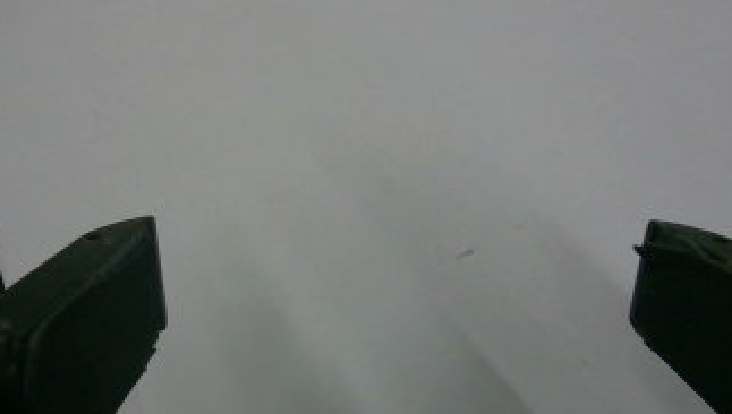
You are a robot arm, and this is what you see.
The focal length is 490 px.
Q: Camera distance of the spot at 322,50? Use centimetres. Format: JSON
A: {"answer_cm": 20.3}
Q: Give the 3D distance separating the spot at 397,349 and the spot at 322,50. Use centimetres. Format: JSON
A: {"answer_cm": 12.7}
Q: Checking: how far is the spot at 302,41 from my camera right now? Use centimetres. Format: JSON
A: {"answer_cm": 20.6}
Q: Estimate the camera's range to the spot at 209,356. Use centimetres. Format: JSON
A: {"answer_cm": 13.6}
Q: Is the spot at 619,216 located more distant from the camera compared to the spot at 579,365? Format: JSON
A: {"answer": true}
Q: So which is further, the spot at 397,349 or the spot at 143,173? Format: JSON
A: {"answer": "spot at 143,173"}
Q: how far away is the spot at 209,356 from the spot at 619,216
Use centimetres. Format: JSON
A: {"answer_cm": 13.0}
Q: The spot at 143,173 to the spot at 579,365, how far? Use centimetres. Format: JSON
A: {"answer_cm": 15.0}
